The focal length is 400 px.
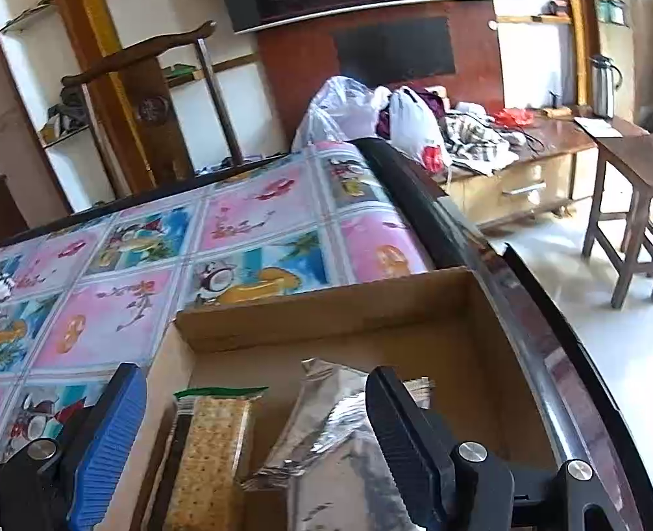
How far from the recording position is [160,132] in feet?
3.238

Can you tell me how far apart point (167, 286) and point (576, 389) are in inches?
13.98

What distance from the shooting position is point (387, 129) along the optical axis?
52.17 inches

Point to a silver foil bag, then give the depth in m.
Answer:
(344, 505), 0.132 m

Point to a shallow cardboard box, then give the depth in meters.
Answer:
(325, 309), 0.256 meters

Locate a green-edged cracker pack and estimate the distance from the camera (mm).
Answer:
(206, 466), 181 mm

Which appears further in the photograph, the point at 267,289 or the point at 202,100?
the point at 202,100

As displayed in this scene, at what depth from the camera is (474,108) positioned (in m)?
1.564

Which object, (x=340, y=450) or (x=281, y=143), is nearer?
(x=340, y=450)

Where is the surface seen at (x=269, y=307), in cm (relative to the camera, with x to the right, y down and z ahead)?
(-3.6, 2.7, 25.5)

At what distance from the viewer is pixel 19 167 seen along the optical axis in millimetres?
1358

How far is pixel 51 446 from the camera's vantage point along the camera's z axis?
0.204 feet

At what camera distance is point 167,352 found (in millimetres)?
244

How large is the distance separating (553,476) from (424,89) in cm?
170.3

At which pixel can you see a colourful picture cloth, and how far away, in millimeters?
[130,309], 340 millimeters

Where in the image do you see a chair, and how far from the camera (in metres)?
(156, 102), 0.960 metres

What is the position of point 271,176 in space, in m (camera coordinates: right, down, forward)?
(-0.068, -0.113, 0.499)

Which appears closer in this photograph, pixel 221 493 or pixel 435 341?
pixel 221 493

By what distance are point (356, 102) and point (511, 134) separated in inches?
26.09

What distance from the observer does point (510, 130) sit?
1478mm

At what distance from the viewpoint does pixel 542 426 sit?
0.496 ft

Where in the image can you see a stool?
(643, 200)

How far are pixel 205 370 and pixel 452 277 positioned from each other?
177 mm
